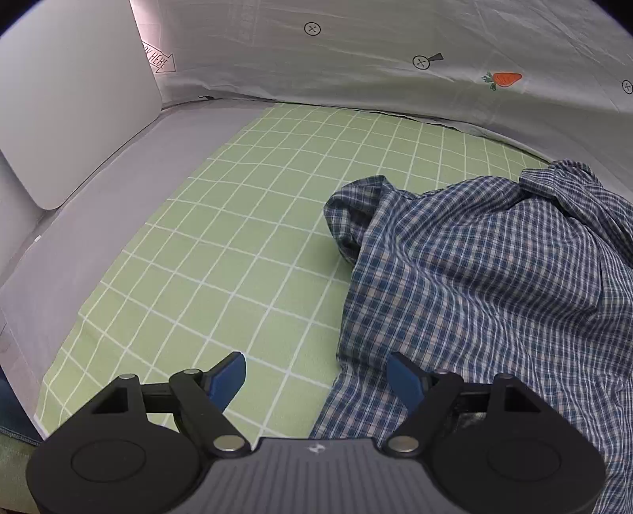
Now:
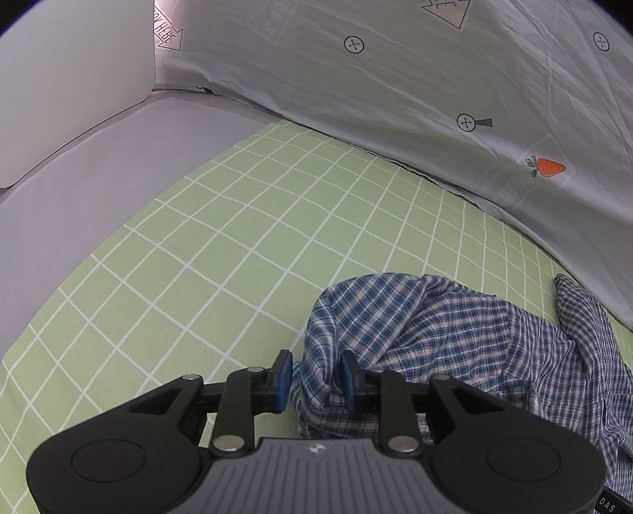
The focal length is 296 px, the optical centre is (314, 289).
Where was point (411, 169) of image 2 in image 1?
[390, 114]
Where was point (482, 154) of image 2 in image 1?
[443, 84]
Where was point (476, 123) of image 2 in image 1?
[429, 60]
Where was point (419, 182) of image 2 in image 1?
[399, 121]
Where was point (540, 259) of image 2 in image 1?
[526, 161]
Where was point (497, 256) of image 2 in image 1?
[479, 162]
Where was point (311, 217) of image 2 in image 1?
[310, 161]
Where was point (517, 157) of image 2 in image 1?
[474, 78]
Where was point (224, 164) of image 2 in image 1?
[236, 143]
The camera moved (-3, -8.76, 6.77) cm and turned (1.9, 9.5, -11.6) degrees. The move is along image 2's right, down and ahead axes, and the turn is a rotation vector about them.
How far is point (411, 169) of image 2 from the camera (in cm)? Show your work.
In image 1: (390, 114)
Lens distortion: too large to triangulate
Depth by eye ≈ 41.0 cm
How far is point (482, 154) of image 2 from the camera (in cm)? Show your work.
In image 1: (443, 84)
Lens distortion: too large to triangulate
Depth by eye ≈ 34.3 cm
